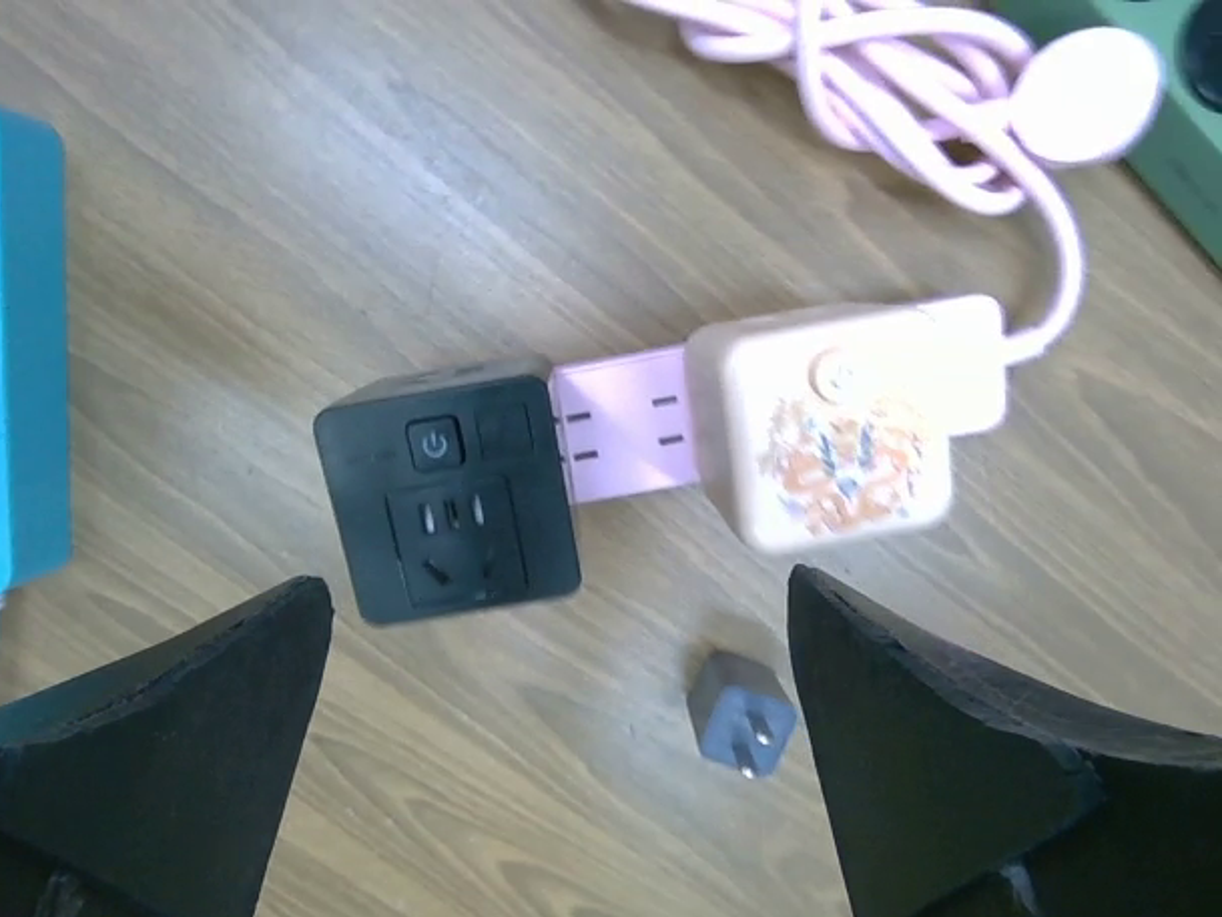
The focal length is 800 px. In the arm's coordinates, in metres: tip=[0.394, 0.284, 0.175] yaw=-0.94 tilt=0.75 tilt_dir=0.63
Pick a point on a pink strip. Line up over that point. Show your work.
Pink strip: at (623, 410)
Going straight down, the gripper lands at: (562, 540)
Error right in the picture: about 0.018 m
Error up in the picture: about 0.031 m
Picture right, in the arm's axes = (cos(yaw), sin(yaw)) = (cos(-0.94), sin(-0.94)) = (0.590, -0.808)
Picture up, in the arm's axes = (-sin(yaw), cos(yaw)) = (0.808, 0.590)
Move = error right * picture right + error up * picture up = 0.018 * (0.590, -0.808) + 0.031 * (0.808, 0.590) = (0.036, 0.004) m
New position = tip + move = (0.394, 0.284) + (0.036, 0.004) = (0.430, 0.288) m
Length of the move = sqrt(0.036^2 + 0.004^2) = 0.036 m
Already lined up (within 0.02 m)? 0.036 >= 0.02, so no
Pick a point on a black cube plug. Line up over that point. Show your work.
Black cube plug: at (743, 711)
Going straight down, the gripper lands at: (562, 540)
Error right in the picture: about 0.059 m
Error up in the picture: about -0.069 m
Picture right, in the arm's axes = (cos(yaw), sin(yaw)) = (cos(-0.94), sin(-0.94)) = (0.590, -0.808)
Picture up, in the arm's axes = (-sin(yaw), cos(yaw)) = (0.808, 0.590)
Move = error right * picture right + error up * picture up = 0.059 * (0.590, -0.808) + (-0.069) * (0.808, 0.590) = (-0.021, -0.088) m
New position = tip + move = (0.394, 0.284) + (-0.021, -0.088) = (0.373, 0.196) m
Length of the move = sqrt((-0.021)^2 + (-0.088)^2) = 0.090 m
Already lined up (within 0.02 m)? 0.090 >= 0.02, so no
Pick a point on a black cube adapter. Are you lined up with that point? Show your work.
Black cube adapter: at (440, 460)
Going straight down, the gripper lands at: (562, 540)
Error right in the picture: about -0.029 m
Error up in the picture: about 0.021 m
Picture right, in the arm's axes = (cos(yaw), sin(yaw)) = (cos(-0.94), sin(-0.94)) = (0.590, -0.808)
Picture up, in the arm's axes = (-sin(yaw), cos(yaw)) = (0.808, 0.590)
Move = error right * picture right + error up * picture up = -0.029 * (0.590, -0.808) + 0.021 * (0.808, 0.590) = (0.000, 0.036) m
New position = tip + move = (0.394, 0.284) + (0.000, 0.036) = (0.394, 0.320) m
Length of the move = sqrt(0.000^2 + 0.036^2) = 0.036 m
Lined up (within 0.02 m)? 0.036 >= 0.02, so no
